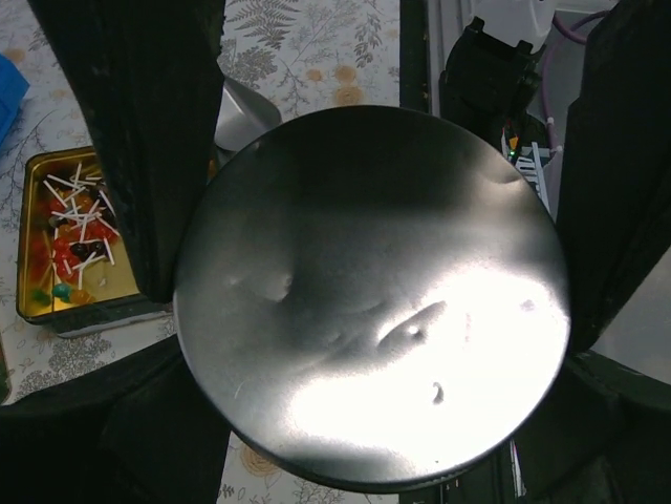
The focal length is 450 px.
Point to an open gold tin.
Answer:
[129,292]

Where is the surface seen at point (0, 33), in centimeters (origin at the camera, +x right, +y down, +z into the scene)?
(-41.5, -27.3, 60.7)

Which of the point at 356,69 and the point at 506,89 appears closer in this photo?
the point at 506,89

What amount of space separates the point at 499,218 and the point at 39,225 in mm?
480

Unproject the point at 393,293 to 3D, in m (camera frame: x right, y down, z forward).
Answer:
(0.012, 0.008, 0.088)

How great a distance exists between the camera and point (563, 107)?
0.551 m

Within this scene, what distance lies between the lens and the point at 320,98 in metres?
0.562

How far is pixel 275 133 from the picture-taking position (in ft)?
0.344

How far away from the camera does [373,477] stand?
0.075 meters

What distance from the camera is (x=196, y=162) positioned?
0.098 meters

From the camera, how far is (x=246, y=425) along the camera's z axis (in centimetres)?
8.0

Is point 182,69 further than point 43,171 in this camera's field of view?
No

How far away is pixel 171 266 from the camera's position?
3.68 inches

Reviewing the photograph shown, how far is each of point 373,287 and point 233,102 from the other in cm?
50.3

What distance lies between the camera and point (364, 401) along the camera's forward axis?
81 mm

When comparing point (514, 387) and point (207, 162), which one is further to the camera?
point (207, 162)

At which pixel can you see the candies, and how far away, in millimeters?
(76, 236), 462 millimeters

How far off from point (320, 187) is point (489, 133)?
439mm

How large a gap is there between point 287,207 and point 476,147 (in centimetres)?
4.5
